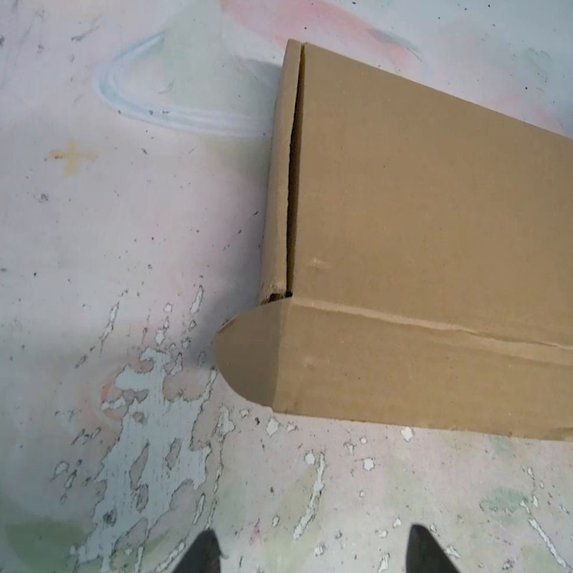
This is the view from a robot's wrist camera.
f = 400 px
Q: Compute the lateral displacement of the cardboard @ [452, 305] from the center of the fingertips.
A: 72 millimeters right
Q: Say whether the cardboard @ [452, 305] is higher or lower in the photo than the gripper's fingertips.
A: higher
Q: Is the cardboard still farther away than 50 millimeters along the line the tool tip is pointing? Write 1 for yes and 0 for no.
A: 1
